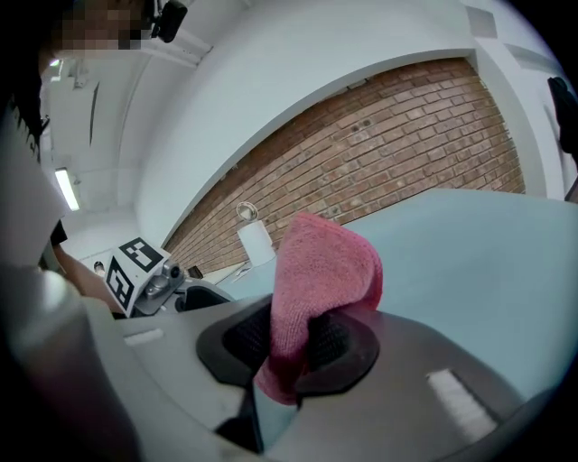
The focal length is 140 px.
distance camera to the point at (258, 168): 836 millimeters
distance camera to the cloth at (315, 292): 83 millimeters
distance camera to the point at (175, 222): 1199 millimeters
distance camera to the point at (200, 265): 1410 millimeters
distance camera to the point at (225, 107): 670 millimeters
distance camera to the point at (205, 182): 873 millimeters
